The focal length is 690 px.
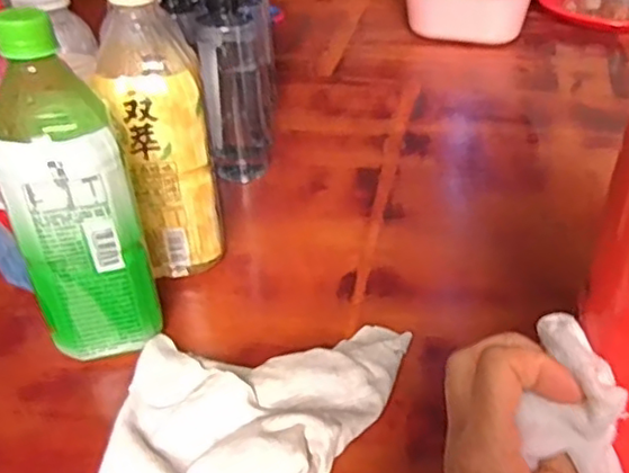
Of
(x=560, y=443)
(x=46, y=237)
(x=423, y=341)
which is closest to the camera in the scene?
(x=560, y=443)

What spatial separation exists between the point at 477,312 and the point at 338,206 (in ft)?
0.668

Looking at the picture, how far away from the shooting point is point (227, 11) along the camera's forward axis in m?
0.666

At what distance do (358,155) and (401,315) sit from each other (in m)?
0.274

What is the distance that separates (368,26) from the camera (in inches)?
48.42

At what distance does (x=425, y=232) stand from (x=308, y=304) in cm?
14.9

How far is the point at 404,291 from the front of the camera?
55.5cm

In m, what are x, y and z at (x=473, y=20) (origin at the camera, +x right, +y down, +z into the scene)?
(0.252, -0.324, 1.117)

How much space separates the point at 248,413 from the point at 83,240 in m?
0.149

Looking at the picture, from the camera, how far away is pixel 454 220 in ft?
2.138

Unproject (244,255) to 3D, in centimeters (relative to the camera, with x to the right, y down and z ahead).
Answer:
(-5.9, 2.1, 62.2)

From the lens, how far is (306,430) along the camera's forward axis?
0.404m

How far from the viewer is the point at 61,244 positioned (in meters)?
0.448

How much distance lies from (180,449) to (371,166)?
1.334 feet

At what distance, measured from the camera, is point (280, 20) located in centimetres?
122.4

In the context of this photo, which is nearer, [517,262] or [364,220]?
[517,262]

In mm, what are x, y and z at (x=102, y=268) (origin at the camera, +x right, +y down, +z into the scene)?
(-135, 24, 463)

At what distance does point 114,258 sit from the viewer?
463 mm

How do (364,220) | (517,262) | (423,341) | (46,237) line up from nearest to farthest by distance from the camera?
(46,237) → (423,341) → (517,262) → (364,220)

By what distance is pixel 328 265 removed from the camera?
593 millimetres

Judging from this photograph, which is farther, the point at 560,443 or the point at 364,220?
the point at 364,220

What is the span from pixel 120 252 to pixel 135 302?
0.130 feet

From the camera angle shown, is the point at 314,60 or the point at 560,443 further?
the point at 314,60
